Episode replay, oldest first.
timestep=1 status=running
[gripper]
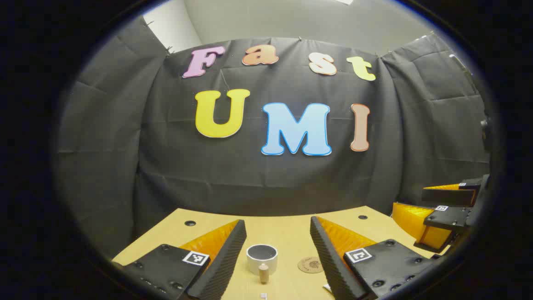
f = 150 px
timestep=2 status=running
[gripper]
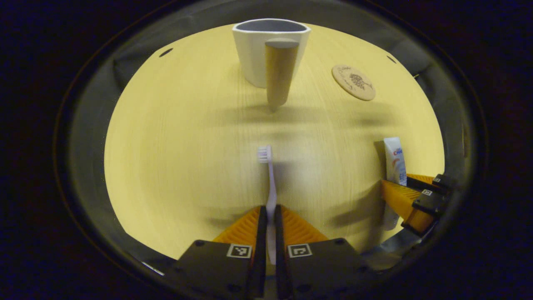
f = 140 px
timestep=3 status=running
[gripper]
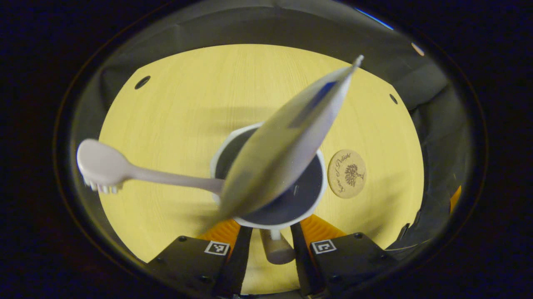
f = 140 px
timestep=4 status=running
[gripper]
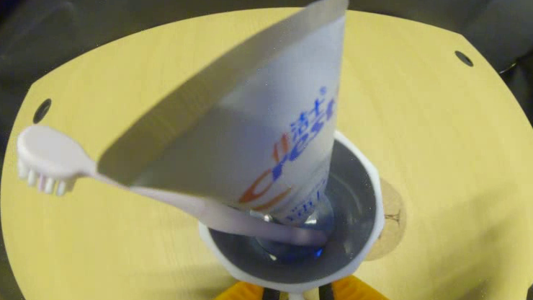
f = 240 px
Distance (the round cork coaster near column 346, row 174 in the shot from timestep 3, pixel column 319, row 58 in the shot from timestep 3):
41.4 cm
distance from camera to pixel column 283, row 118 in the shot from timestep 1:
60.5 cm
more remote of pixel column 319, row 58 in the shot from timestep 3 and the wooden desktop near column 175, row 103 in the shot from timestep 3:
Pixel column 319, row 58 in the shot from timestep 3
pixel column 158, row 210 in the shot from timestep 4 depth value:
23.1 cm
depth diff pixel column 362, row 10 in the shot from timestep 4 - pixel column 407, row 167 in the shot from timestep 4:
16.7 cm
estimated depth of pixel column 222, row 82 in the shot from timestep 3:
24.1 cm
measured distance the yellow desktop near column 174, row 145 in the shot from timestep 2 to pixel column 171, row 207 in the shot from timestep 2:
9.0 cm
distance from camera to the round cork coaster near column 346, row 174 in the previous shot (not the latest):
22.3 cm
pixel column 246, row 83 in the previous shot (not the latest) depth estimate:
24.7 cm
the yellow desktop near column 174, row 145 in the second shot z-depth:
13.8 cm
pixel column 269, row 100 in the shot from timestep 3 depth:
24.1 cm
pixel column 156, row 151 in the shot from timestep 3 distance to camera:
18.6 cm
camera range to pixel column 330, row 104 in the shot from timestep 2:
14.3 cm
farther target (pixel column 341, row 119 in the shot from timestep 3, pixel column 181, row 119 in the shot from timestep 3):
Pixel column 341, row 119 in the shot from timestep 3
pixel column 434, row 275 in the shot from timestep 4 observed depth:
18.4 cm
